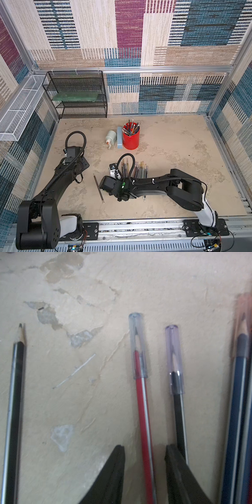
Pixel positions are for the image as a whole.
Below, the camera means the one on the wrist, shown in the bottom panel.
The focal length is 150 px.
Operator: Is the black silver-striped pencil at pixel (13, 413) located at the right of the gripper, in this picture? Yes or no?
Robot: No.
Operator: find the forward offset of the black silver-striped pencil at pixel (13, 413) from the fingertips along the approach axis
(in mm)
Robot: 23 mm.
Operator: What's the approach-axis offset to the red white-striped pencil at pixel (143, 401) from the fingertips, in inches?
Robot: 0.9 in.
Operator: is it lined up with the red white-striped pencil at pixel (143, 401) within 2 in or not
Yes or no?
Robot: Yes.
